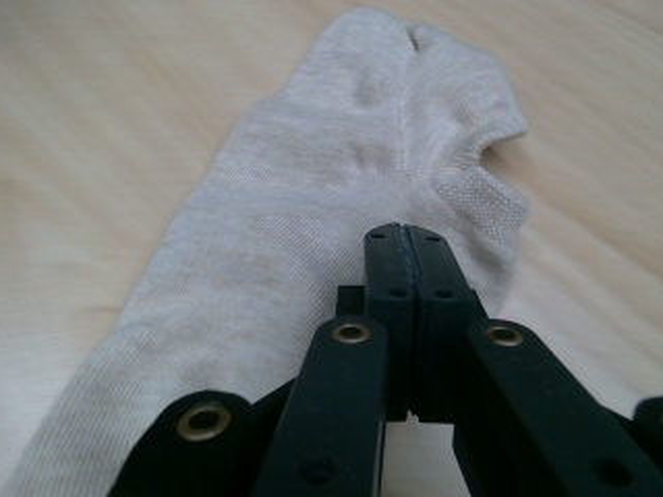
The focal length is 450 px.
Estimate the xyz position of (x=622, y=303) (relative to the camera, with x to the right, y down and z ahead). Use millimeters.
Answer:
(78, 15, 114)

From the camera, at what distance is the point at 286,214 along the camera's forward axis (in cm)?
10.4

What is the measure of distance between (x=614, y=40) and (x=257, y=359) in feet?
0.583

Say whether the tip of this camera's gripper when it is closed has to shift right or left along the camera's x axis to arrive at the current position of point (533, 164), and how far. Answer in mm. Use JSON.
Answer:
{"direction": "right", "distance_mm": 45}

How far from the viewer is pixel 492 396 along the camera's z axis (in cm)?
6.1

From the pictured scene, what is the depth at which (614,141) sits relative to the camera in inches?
5.56

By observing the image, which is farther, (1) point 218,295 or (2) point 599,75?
(2) point 599,75

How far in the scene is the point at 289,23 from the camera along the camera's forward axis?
158mm

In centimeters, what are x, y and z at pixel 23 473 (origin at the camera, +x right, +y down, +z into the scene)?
(-5.6, 4.1, 8.6)

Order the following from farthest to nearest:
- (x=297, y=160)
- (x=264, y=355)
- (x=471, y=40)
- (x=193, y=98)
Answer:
(x=471, y=40) → (x=193, y=98) → (x=297, y=160) → (x=264, y=355)

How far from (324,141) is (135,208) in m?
0.052

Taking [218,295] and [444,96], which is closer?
[218,295]

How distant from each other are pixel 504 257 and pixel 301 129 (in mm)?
62

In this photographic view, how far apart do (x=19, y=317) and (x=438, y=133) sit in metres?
0.113

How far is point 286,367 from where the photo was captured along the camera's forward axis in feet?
0.293

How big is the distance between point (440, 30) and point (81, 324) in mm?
145

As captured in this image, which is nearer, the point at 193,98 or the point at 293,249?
the point at 293,249

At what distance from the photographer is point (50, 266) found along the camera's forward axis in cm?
11.3

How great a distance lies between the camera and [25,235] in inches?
4.57

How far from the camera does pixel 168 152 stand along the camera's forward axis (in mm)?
130

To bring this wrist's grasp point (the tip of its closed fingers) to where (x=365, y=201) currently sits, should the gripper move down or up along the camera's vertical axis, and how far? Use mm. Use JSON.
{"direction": "up", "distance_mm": 18}

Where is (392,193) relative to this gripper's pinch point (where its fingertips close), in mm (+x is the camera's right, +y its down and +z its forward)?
(-2, -20, 1)

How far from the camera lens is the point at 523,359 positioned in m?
0.063

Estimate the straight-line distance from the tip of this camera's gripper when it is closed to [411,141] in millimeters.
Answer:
39

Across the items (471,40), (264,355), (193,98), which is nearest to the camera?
(264,355)

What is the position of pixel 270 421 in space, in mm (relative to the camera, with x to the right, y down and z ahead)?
(-8, 24, 64)

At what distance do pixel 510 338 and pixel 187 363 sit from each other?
6.0 centimetres
